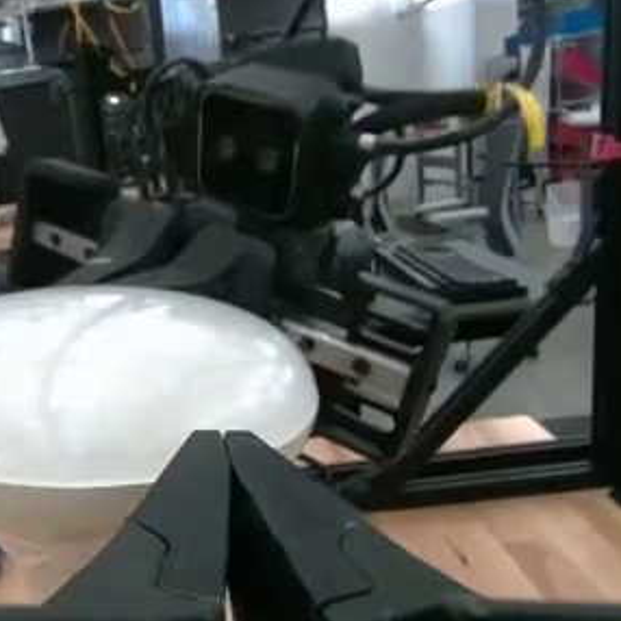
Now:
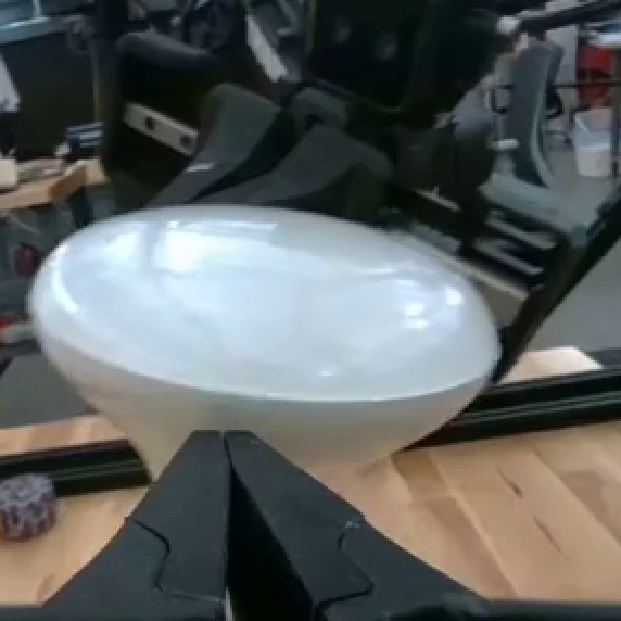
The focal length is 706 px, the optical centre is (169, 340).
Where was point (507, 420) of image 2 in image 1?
[454, 488]
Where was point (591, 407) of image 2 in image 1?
[538, 477]
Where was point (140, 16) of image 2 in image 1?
[120, 74]
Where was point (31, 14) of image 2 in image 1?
[24, 62]
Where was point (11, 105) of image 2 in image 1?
[0, 148]
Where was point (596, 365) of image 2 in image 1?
[547, 436]
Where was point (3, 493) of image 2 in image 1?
out of view
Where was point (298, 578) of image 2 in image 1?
on the gripper
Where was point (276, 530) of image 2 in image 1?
on the gripper
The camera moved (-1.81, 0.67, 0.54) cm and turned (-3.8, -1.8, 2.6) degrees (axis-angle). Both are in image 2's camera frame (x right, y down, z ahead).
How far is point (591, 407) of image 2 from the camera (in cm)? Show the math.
Same point in image 1: (538, 477)
Lens distortion: small
With the camera's turn undone = (538, 477) rotated by (3.8, 1.8, -2.6) degrees = (568, 413)
Disparity in x = 568 − 591 = -23 px
Pixels from centre = 568 − 169 = 399 px
Depth = (focal length × move right − pixels from centre × move ahead) ÷ disparity = (706 × (-1.81) − 399 × 0.54) ÷ (-23) = (-1277.86 − 215.46) ÷ (-23) = -1493.32 ÷ (-23) = 64.9 cm
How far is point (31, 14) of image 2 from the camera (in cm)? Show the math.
Same point in image 1: (24, 62)
Lens distortion: small
With the camera's turn undone = (24, 62) rotated by (3.8, 1.8, -2.6) degrees = (29, 15)
Disparity in x = 29 − 31 = -2 px, too small to triangulate
Estimated depth ≈ 499.3 cm
